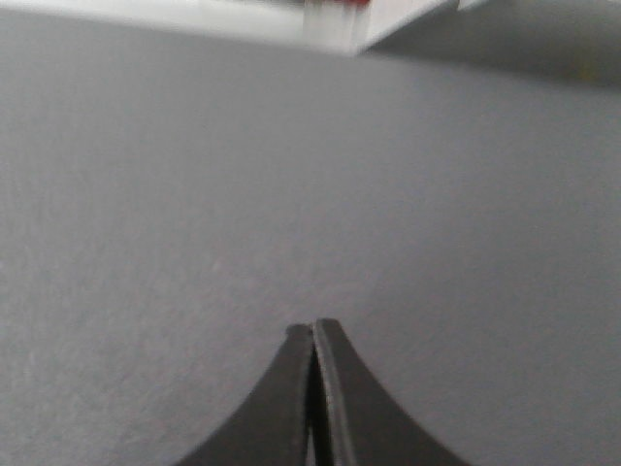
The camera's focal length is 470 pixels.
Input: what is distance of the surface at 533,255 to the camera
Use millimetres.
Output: Approx. 305 millimetres.
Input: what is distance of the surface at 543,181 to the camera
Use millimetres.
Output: Approx. 371 millimetres.
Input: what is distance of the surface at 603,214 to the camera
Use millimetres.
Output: Approx. 349 millimetres.
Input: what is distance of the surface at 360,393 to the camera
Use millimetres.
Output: Approx. 80 millimetres.
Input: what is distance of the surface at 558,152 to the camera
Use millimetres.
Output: Approx. 405 millimetres.
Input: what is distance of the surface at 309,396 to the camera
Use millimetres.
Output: Approx. 86 millimetres.
